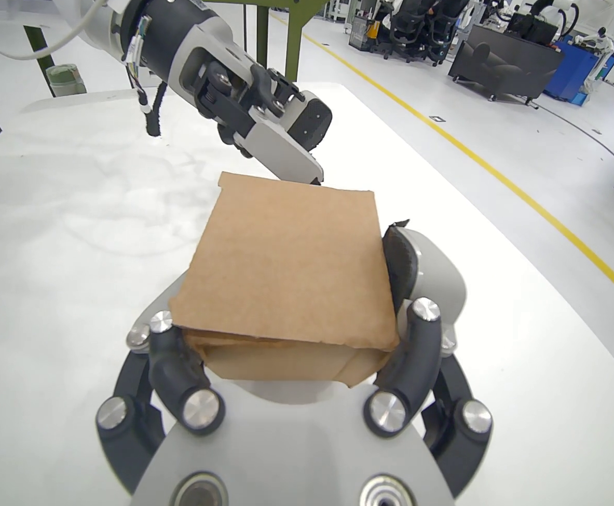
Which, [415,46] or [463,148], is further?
[415,46]

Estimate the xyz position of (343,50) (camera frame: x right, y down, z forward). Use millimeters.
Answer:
(518, -2964, 3386)

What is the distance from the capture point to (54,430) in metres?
0.13

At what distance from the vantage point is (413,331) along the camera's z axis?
75mm

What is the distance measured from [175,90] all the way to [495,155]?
92.44 inches

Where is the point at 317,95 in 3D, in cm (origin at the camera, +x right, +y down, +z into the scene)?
(1.7, -30.8, 46.3)

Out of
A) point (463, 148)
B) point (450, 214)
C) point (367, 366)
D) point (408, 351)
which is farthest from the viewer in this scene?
point (463, 148)

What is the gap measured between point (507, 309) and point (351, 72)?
3338mm

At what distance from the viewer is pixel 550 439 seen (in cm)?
15.1

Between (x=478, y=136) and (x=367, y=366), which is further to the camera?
(x=478, y=136)

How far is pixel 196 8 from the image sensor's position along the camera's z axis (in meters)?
0.13

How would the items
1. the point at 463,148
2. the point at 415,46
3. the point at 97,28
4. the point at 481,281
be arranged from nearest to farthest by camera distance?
the point at 97,28, the point at 481,281, the point at 463,148, the point at 415,46

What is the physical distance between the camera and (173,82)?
0.14 meters

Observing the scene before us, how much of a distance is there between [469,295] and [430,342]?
17.6 centimetres

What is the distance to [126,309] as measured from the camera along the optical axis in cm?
17.9

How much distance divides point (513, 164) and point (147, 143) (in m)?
2.33

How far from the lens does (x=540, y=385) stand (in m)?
0.17

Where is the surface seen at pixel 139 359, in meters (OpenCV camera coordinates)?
(-0.056, 0.035, 0.080)

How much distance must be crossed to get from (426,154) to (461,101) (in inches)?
59.94

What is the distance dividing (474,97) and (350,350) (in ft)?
12.37

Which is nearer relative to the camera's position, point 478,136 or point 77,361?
point 77,361

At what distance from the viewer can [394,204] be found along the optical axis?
0.913ft

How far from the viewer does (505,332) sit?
19.6 cm
